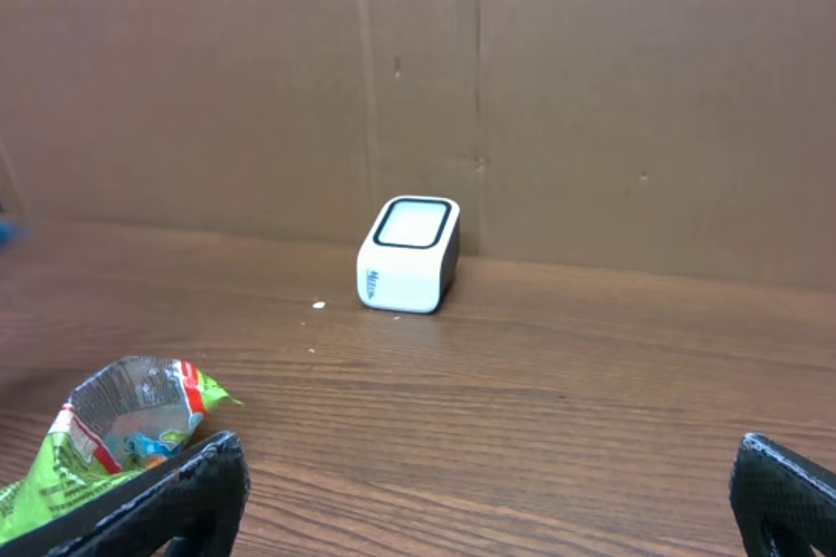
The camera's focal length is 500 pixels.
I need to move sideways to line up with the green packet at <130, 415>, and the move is 22 centimeters to the left.
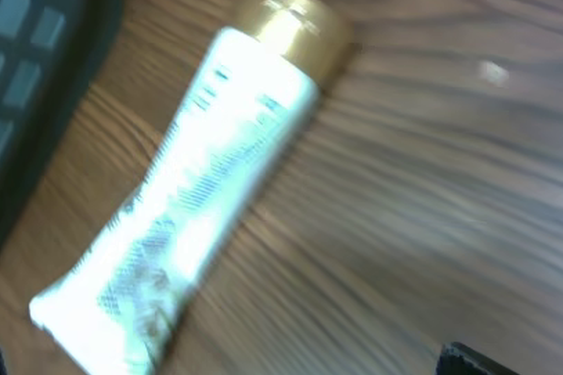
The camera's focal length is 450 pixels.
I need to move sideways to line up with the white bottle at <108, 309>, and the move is 5 centimeters to the left.
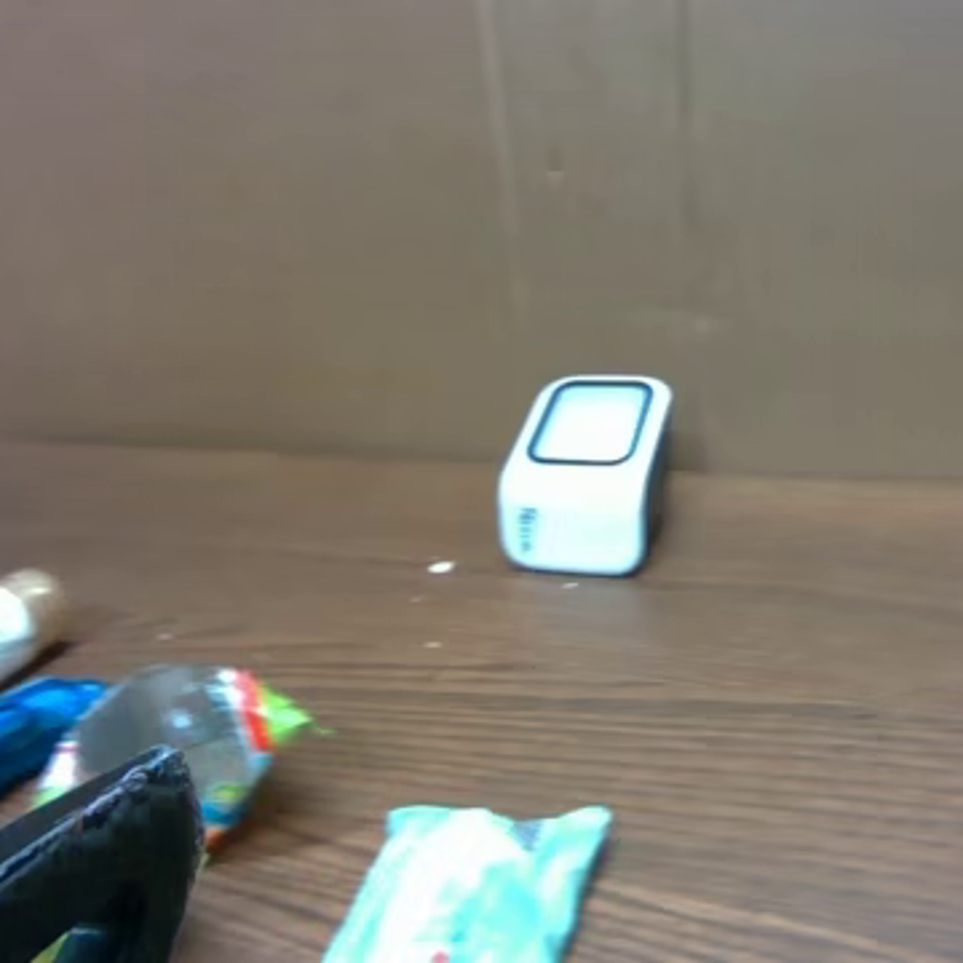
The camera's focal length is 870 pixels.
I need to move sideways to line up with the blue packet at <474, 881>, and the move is 5 centimeters to the left.
